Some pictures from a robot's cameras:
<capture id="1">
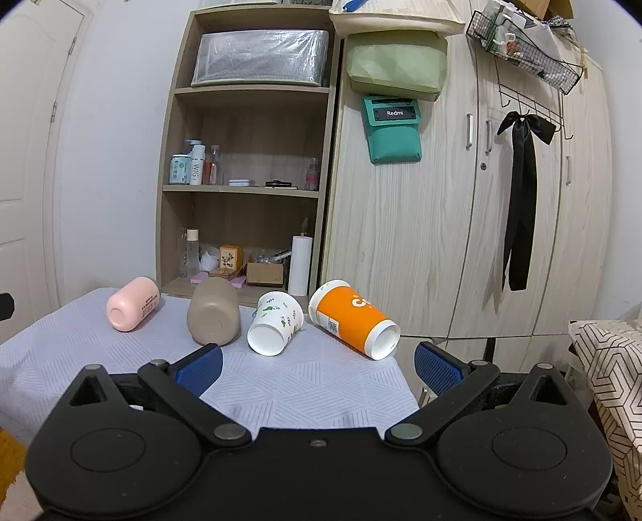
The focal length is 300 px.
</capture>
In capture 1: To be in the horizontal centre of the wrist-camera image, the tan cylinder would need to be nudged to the right.
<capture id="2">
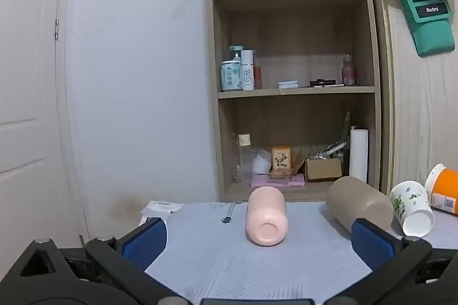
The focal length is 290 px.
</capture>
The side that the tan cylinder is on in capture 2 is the right.
